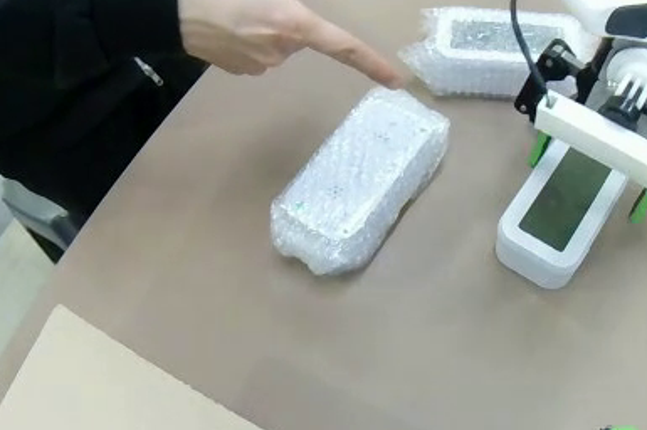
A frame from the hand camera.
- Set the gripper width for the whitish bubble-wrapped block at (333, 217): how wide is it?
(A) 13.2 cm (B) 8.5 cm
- B
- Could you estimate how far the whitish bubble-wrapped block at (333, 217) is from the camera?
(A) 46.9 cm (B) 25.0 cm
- A
